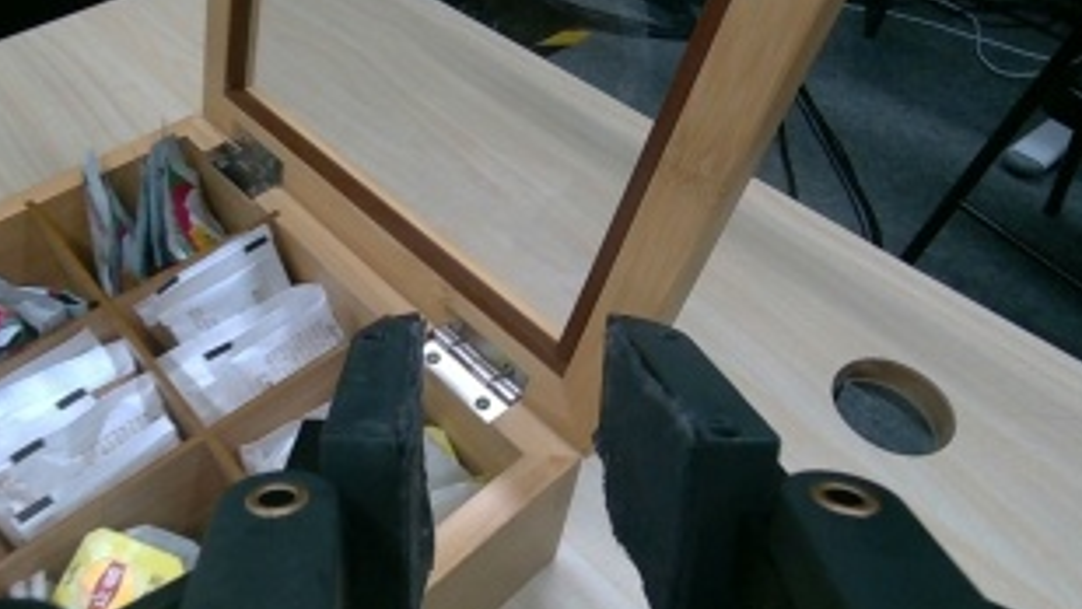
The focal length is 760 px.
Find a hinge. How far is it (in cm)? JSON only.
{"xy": [467, 362], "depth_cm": 24.9}
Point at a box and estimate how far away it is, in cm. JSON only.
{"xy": [362, 246], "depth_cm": 27.7}
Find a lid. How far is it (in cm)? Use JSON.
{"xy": [523, 190], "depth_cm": 22.8}
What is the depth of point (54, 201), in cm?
30.1
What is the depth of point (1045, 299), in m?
1.19
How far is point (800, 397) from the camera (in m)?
0.33
